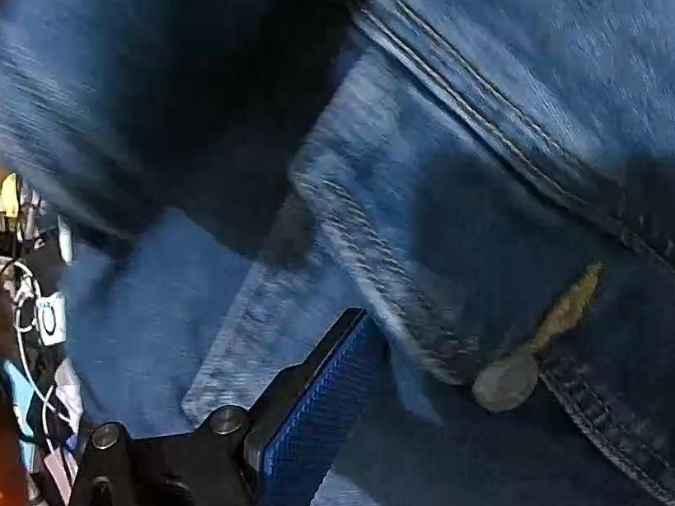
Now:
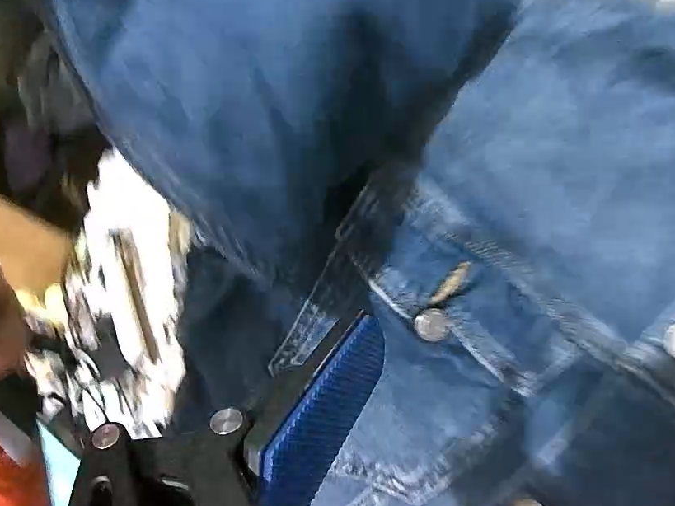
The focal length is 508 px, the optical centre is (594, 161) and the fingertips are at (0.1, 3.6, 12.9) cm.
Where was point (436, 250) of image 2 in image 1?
[527, 221]
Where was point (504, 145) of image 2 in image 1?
out of view
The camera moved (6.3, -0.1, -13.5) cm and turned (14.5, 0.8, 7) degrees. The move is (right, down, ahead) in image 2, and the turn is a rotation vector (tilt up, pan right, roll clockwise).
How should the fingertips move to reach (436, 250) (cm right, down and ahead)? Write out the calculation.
In image 1: (527, 221)
Lens distortion: small
Without the rotation = (527, 221) rotated by (-14.5, -0.8, -7) degrees = (532, 367)
Disparity in y = 367 - 250 = 117 px
Pixels from centre = 367 - 161 = 206 px
Depth = (focal length * move down - pixels from centre * move ahead) / disparity = (508 * (-0.1) - 206 * (-13.5)) / 117 = (-50.8 - (-2781)) / 117 = 2730.2 / 117 = 23.3 cm
Right of the camera ≈ -7.6 cm
Down from the camera ≈ 4.3 cm
From the fingertips = (right, down, depth) - fingertips = (-7.6, 4.3, 23.3) - (0.1, 3.6, 12.9) = (-7.7, 0.7, 10.4) cm
Between the fingers? no
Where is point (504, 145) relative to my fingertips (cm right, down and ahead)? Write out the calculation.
In image 1: out of view, so can't triangulate
Depth by eye ≈ 23.9 cm
Right of the camera = (x - centre x) * depth / focal length = (504 - 594) * 23.9 / 508 = -4.2 cm
Down from the camera = (y - centre y) * depth / focal length = (145 - 161) * 23.9 / 508 = -0.8 cm
From the fingertips = (right, down, depth) - fingertips = (-4.2, -0.8, 23.9) - (0.1, 3.6, 12.9) = (-4.3, -4.4, 11.0) cm
Between the fingers? no
